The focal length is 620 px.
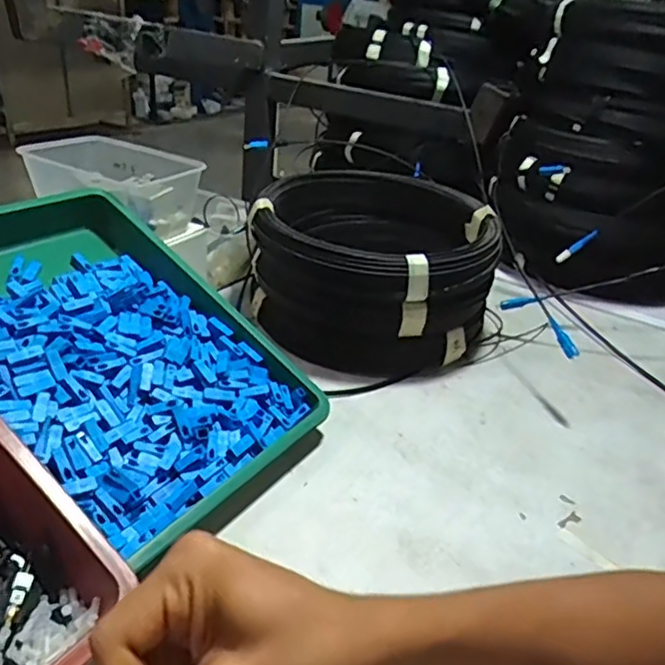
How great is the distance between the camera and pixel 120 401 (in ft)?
1.550

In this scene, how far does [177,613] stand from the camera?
23.4 cm

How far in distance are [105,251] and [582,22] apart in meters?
0.592

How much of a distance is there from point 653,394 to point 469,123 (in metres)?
0.395

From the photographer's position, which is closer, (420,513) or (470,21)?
(420,513)

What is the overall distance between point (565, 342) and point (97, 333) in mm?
409

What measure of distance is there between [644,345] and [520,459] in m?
0.304

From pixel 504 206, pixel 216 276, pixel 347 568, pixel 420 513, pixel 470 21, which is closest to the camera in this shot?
pixel 347 568

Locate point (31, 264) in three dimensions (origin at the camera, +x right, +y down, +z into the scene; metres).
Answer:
(-0.257, -0.058, 0.531)

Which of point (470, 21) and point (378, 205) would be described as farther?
point (470, 21)

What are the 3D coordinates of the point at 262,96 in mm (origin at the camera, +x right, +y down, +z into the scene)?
(-109, -365, 961)

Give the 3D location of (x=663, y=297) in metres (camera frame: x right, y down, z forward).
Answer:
(0.463, -0.050, 0.869)

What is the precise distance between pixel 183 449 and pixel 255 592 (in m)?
0.231

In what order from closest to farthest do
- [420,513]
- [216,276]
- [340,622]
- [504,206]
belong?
[340,622], [420,513], [216,276], [504,206]

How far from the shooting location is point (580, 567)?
438 mm

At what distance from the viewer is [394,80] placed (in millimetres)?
890

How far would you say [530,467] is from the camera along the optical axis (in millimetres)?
518

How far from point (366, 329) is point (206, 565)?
15.60 inches

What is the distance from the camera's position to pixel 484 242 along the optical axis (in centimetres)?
63.2

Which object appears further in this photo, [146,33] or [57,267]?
[146,33]

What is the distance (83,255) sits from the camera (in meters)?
0.566

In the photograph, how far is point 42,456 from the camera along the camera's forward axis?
409 millimetres

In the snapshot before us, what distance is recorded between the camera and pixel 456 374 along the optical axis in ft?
2.110
